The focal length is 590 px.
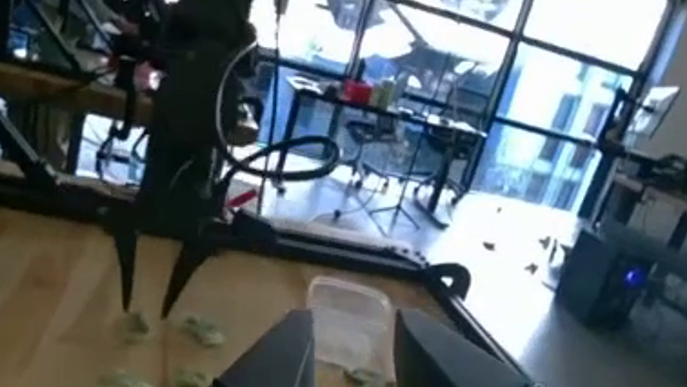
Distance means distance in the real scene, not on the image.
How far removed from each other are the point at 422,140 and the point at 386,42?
2.520 ft

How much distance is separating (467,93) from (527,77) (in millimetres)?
476

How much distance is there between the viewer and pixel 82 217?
71.3cm

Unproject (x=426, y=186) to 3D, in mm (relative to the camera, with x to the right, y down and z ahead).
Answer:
(618, -49, 4557)

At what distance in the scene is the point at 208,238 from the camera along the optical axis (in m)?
0.508

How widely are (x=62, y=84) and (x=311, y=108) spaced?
9.147 ft

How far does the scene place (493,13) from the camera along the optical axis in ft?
14.907

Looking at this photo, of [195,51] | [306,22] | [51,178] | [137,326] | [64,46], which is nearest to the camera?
[195,51]

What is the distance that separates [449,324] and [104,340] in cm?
42.2

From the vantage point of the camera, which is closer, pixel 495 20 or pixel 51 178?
pixel 51 178

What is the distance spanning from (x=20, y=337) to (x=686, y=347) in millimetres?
3779

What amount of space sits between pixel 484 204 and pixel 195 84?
4502mm

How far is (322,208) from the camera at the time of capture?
12.582 feet

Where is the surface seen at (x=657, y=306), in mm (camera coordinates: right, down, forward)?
(1870, 678, 3589)

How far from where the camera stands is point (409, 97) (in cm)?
459.6

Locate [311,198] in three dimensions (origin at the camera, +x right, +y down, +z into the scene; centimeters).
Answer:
(-21.5, 4.0, 390.9)

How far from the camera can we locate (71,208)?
2.328 ft

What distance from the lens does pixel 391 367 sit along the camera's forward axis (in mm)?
578

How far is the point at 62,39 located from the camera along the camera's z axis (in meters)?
1.734

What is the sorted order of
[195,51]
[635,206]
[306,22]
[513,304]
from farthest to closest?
[306,22]
[635,206]
[513,304]
[195,51]

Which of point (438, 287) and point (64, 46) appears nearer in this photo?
point (438, 287)

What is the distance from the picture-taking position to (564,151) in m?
4.769

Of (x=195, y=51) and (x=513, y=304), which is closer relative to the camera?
(x=195, y=51)
